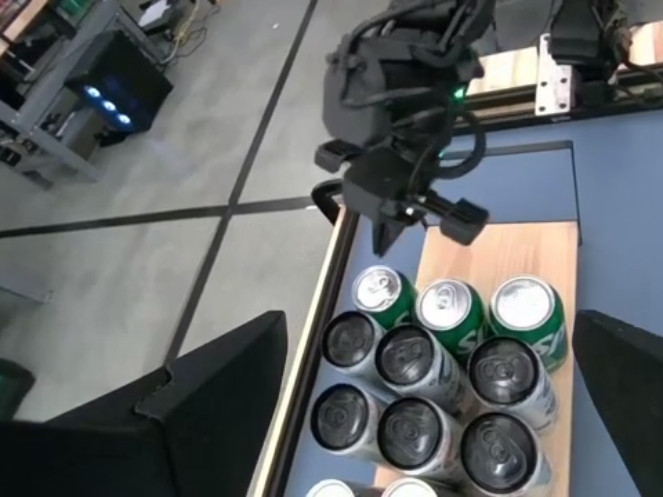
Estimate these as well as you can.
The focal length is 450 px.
[request] Looking at the can near (420, 367), how wide is it in centimetres?
[reply] 5.1
[request] camera to the can near (420, 367) distance pls
I need it in centimetres.
[reply] 37.2
